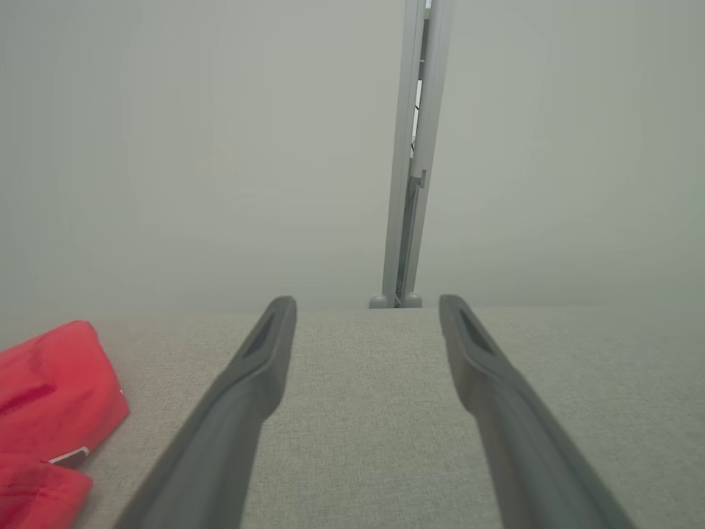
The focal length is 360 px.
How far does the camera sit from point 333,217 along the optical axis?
27.49 inches

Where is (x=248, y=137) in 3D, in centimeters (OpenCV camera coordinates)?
(-17.7, -21.7, 63.2)

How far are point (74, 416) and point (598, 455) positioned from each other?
389mm

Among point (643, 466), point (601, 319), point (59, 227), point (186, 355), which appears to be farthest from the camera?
point (59, 227)

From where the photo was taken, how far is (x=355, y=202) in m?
0.69

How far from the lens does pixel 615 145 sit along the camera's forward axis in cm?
67.0

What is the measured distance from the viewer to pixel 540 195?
70.7 centimetres

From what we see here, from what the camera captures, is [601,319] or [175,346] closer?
[175,346]

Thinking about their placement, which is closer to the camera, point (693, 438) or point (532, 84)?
point (693, 438)

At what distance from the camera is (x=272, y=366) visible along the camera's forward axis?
8.1 cm

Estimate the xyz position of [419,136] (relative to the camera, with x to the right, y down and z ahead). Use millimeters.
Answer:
(123, -233, 659)

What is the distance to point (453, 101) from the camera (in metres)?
0.64

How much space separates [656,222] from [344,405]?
2.718 ft

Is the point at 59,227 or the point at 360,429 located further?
the point at 59,227

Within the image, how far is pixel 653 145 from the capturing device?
0.67m

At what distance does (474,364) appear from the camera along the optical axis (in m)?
0.08

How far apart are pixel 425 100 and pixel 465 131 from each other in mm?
92

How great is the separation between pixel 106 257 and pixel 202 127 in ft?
1.04

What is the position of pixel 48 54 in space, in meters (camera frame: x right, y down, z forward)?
(-0.467, -0.323, 0.564)

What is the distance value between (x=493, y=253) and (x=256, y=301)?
513mm

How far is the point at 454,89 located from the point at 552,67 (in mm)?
178

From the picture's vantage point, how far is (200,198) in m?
0.67

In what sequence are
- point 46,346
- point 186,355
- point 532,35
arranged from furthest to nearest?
point 532,35 → point 186,355 → point 46,346
